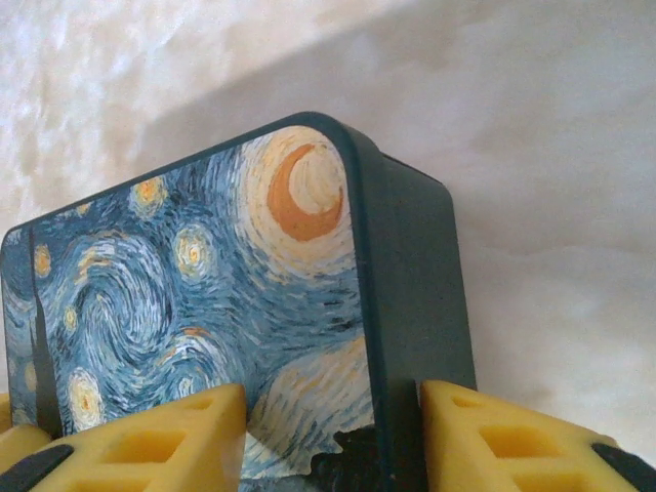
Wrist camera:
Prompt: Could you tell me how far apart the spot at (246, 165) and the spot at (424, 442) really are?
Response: 7.2 cm

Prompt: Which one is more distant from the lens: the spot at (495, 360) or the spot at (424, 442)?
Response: the spot at (495, 360)

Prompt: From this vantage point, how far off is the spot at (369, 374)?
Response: 7.6 cm

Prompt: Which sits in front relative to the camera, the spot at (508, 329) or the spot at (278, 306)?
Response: the spot at (278, 306)

